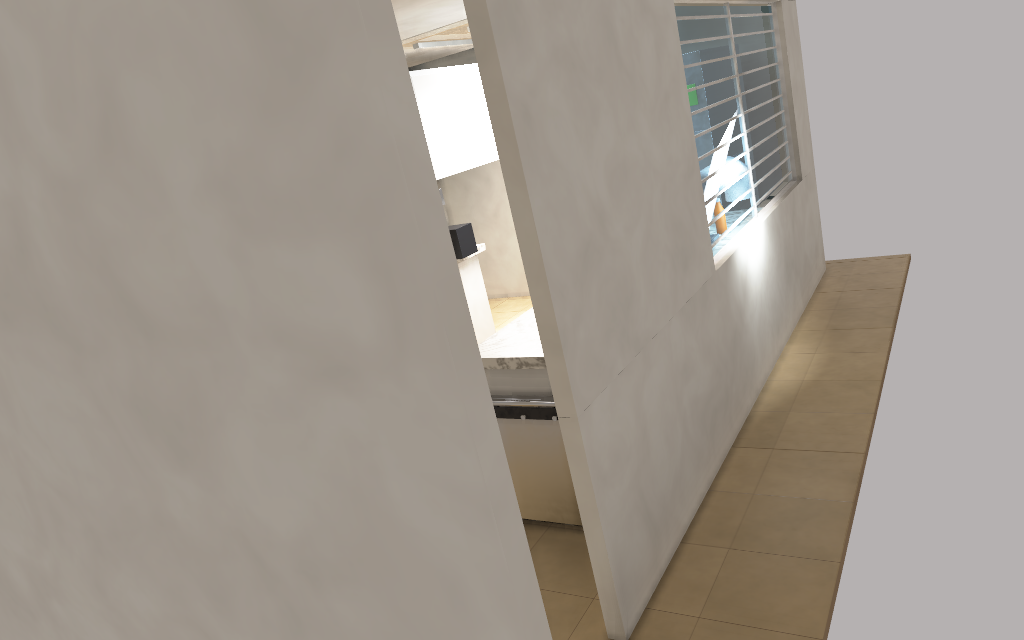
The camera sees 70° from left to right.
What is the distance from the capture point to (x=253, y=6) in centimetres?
106.9

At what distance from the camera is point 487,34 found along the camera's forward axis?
87.03 inches

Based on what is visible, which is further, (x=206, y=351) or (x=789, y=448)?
(x=789, y=448)

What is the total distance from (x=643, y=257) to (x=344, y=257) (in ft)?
6.958

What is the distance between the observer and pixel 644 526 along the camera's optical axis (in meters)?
2.981

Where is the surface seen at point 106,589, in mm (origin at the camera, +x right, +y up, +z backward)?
(-1153, -766, -2078)

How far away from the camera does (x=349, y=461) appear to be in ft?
4.346

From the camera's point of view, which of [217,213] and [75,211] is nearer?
[217,213]

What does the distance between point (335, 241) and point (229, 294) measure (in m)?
0.307

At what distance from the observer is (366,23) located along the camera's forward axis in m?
0.985

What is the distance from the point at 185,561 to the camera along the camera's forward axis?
177.8 cm

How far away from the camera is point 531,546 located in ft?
11.643

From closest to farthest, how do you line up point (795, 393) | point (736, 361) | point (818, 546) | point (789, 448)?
point (818, 546), point (789, 448), point (736, 361), point (795, 393)

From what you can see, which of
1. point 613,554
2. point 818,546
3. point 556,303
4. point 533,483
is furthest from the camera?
point 533,483

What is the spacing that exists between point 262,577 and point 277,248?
2.667 feet

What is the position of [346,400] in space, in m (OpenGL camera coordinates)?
(-0.288, -0.140, -1.270)

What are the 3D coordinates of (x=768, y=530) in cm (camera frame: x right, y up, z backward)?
(114.0, -93.6, -325.1)

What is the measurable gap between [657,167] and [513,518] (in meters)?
2.383

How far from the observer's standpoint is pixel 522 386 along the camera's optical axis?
352.0 centimetres

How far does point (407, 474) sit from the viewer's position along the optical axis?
125.7cm

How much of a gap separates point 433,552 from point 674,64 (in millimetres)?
2931

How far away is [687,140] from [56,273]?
2.880 m

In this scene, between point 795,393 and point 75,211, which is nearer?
point 75,211
